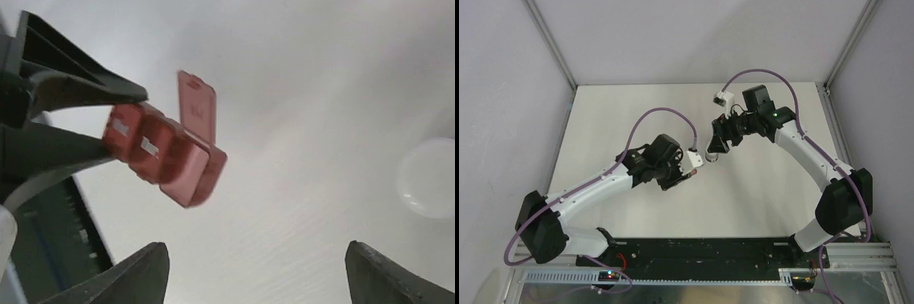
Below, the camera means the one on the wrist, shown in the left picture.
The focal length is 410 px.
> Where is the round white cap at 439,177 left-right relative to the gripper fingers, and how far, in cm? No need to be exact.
10 cm right
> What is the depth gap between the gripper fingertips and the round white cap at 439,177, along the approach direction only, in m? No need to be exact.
0.07 m
